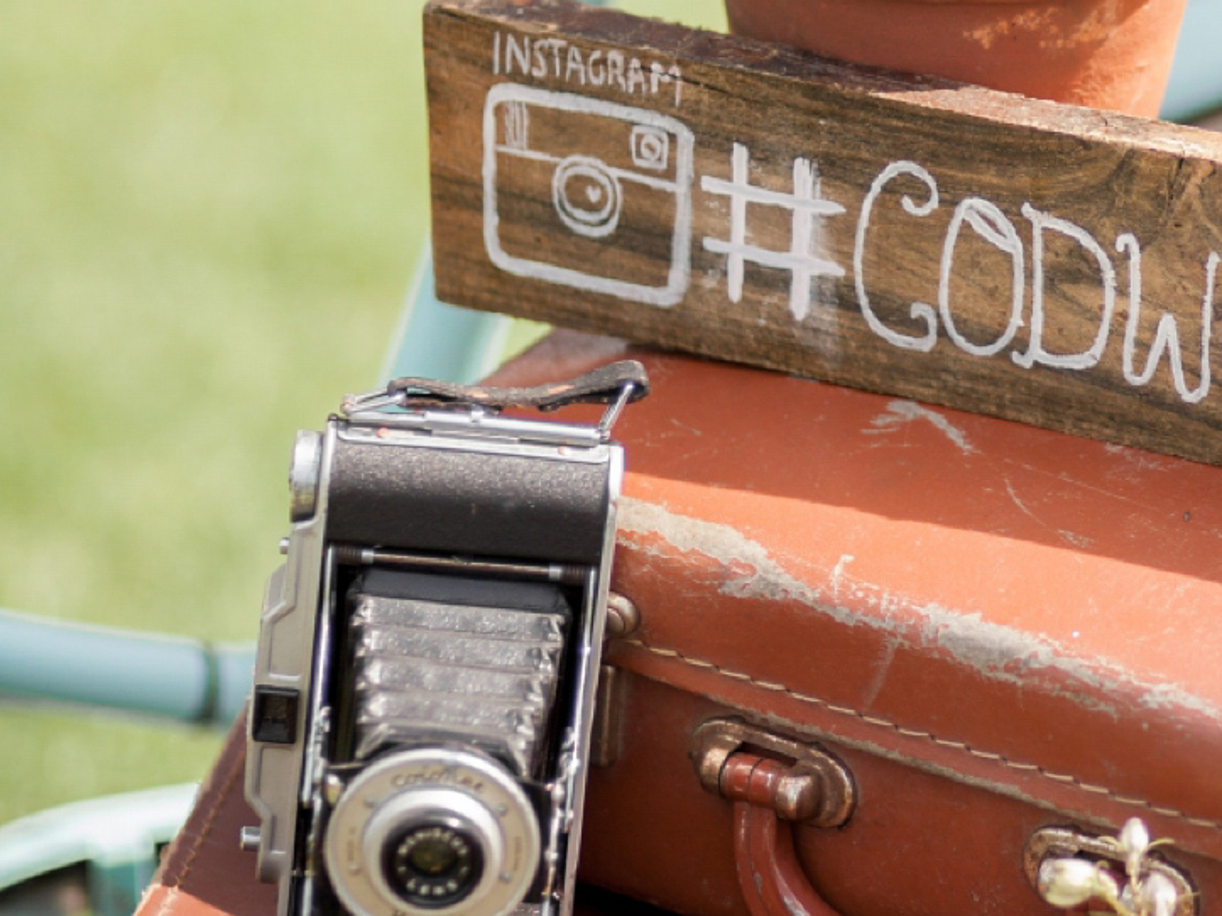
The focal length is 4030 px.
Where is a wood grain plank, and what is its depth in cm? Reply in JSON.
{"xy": [1165, 286], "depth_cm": 104.2}
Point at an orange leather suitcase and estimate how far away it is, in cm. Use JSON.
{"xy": [1194, 703], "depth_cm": 98.5}
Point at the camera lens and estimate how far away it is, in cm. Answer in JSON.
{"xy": [433, 845], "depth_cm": 94.4}
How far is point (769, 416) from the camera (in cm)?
108.4
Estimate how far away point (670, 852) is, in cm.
107.2
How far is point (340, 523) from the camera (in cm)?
98.3
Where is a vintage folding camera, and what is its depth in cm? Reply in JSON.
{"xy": [436, 715], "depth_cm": 96.2}
